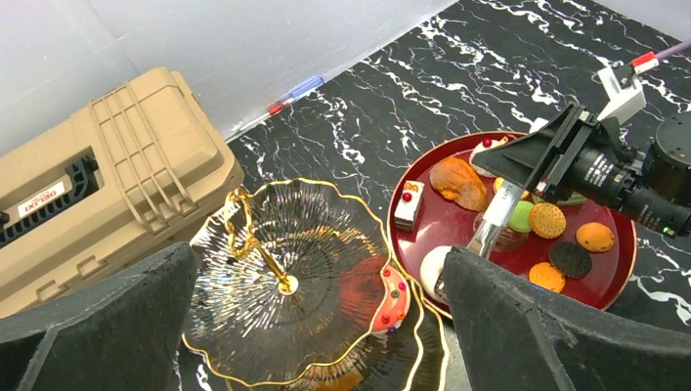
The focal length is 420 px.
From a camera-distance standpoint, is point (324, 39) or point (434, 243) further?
point (324, 39)

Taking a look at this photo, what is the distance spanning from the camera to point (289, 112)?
2.547ft

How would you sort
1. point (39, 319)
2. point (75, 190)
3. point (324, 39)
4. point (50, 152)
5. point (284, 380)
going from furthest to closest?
1. point (324, 39)
2. point (50, 152)
3. point (75, 190)
4. point (284, 380)
5. point (39, 319)

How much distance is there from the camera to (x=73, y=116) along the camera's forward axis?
0.532 m

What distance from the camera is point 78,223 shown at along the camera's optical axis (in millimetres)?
434

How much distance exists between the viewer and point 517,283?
10.5 cm

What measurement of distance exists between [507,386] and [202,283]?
0.890ft

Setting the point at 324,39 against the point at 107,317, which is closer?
the point at 107,317

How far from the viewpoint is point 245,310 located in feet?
1.024

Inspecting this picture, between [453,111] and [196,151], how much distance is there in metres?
0.432

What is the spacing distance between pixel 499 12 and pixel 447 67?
17.6cm

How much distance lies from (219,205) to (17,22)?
34.8cm

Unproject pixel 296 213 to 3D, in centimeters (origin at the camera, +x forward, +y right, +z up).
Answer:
(35.3, -4.1, -1.5)

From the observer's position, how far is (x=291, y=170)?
0.705m

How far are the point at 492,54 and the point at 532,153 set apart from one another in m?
0.374

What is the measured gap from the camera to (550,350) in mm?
82

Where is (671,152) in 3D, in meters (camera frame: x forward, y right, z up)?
(0.346, 0.260, 0.035)

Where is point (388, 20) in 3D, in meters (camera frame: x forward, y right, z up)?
(0.819, 0.082, 0.338)

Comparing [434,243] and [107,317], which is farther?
[434,243]

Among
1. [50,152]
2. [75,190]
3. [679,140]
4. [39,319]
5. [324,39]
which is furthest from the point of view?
[324,39]

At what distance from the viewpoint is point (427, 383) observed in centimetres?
46.7

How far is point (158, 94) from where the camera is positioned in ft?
1.742

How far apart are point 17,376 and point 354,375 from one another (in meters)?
0.350
